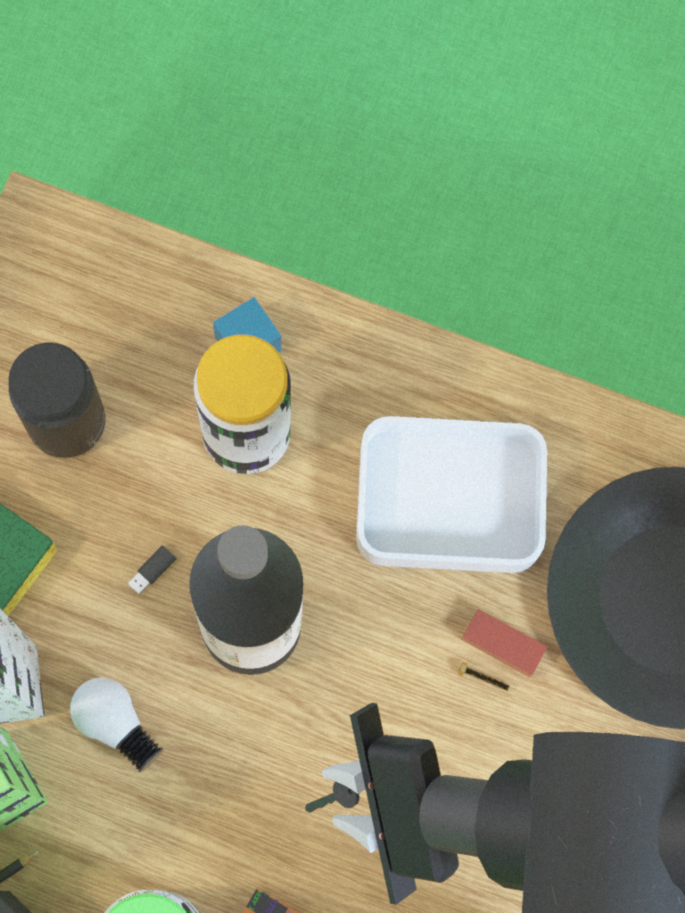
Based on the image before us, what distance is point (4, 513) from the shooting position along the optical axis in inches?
52.41

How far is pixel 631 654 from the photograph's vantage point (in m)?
1.350

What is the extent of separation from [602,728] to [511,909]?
0.499ft

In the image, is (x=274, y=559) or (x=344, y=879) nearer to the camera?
(x=274, y=559)

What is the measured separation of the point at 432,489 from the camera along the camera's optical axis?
54.24 inches

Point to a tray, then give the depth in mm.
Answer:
[451,494], 1377 mm

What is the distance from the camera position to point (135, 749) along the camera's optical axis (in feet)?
4.246

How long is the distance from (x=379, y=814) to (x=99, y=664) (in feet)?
1.065

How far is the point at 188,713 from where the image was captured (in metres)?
1.332

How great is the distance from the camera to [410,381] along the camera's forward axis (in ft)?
4.600

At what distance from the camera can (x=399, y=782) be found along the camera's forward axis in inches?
42.27

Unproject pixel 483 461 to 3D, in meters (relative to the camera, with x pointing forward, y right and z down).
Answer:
(1.385, 0.111, 0.004)

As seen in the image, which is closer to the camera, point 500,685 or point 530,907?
point 530,907

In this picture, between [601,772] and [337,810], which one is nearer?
[601,772]

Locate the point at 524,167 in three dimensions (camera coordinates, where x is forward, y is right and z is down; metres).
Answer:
(2.112, 0.218, -0.348)

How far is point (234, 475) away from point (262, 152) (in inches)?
32.32

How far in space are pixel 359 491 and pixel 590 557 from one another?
18.6 centimetres

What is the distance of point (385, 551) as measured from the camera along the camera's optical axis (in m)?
1.365
